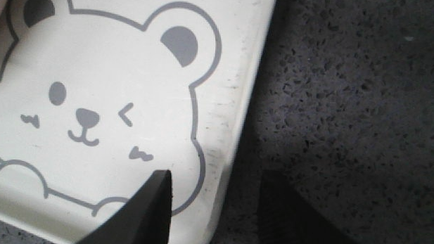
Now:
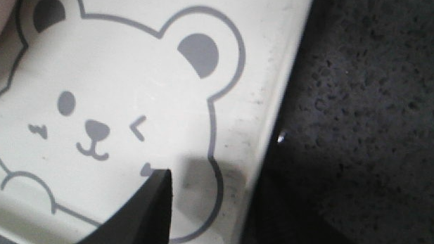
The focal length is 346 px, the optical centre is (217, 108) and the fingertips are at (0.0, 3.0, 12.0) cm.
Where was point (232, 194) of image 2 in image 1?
[213, 171]
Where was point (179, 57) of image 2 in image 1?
[162, 48]
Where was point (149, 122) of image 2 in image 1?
[136, 109]
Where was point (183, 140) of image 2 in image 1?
[168, 123]
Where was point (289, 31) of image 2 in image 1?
[258, 24]
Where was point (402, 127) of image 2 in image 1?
[357, 106]
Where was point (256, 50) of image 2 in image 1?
[231, 40]
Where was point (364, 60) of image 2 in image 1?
[323, 48]
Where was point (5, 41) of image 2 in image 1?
out of view
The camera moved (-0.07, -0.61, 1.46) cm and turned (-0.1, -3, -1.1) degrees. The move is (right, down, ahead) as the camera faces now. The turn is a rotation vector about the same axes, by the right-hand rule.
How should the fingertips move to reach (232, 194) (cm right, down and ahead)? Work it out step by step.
Match in image 1: (213, 171)
Lens distortion: small
Without the rotation = (213, 171) rotated by (0.1, 3, 1.1) degrees = (230, 171)
Parallax in y = 171 - 194 = -23 px
Pixels from centre = 171 - 108 = 63 px
Depth = (focal length * move down - pixels from centre * move ahead) / parallax = (346 * (-0.61) - 63 * 1.46) / (-23) = (-211.06 - 91.98) / (-23) = -303.04 / (-23) = 13.2 cm
Right of the camera = (x - centre x) * depth / focal length = (232 - 217) * 13.2 / 346 = 0.6 cm
Down from the camera = (y - centre y) * depth / focal length = (194 - 108) * 13.2 / 346 = 3.3 cm
Offset = (right, down, depth) - fingertips = (0.6, 3.3, 13.2) - (0.0, 3.0, 12.0) = (0.6, 0.3, 1.2) cm
Between the fingers? maybe
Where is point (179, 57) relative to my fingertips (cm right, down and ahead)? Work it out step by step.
Match in image 1: (162, 48)
Lens distortion: small
Without the rotation = (162, 48) rotated by (0.1, 3, 1.1) degrees = (182, 47)
Parallax in y = 47 - 57 = -10 px
Pixels from centre = 47 - 108 = -61 px
Depth = (focal length * move down - pixels from centre * move ahead) / parallax = (346 * (-0.61) - (-61) * 1.46) / (-10) = (-211.06 - (-89.06)) / (-10) = -122 / (-10) = 12.2 cm
Right of the camera = (x - centre x) * depth / focal length = (179 - 217) * 12.2 / 346 = -1.3 cm
Down from the camera = (y - centre y) * depth / focal length = (57 - 108) * 12.2 / 346 = -1.8 cm
Offset = (right, down, depth) - fingertips = (-1.3, -1.8, 12.2) - (0.0, 3.0, 12.0) = (-1.3, -4.8, 0.2) cm
Between the fingers? no
